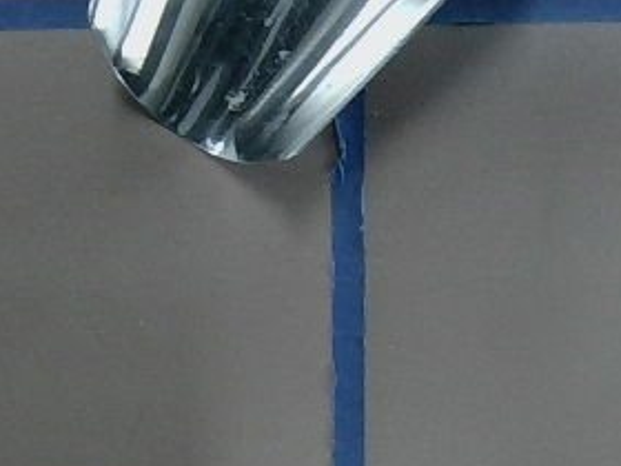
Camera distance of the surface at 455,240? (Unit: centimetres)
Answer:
The surface at 455,240 appears at a camera distance of 31.1cm.
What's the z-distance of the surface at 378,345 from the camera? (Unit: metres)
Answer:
The estimated depth of the surface at 378,345 from the camera is 0.312m.
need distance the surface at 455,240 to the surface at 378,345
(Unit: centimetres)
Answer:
Taking depth into account, the surface at 455,240 and the surface at 378,345 are 3.9cm apart.
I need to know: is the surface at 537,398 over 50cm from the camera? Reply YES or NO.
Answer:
NO
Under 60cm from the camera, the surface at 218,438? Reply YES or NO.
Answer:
YES
